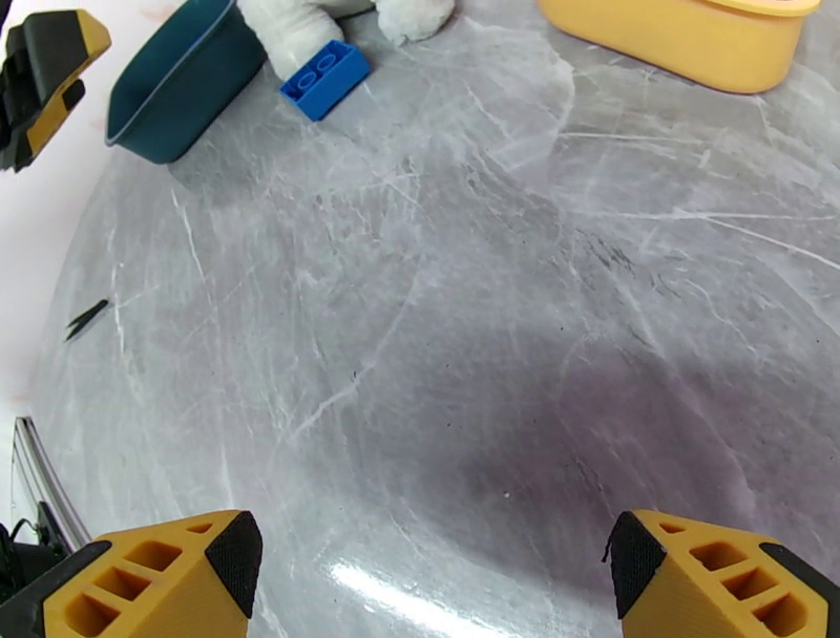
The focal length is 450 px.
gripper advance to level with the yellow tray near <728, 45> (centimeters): 9.0
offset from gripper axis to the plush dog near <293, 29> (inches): 3.5 to the left, then 5.8 up
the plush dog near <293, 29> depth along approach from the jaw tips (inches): 8.8
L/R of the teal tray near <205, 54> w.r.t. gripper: left
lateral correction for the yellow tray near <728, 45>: right
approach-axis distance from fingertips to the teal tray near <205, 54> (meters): 0.247
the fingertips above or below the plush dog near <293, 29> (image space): below
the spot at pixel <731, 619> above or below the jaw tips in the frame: below
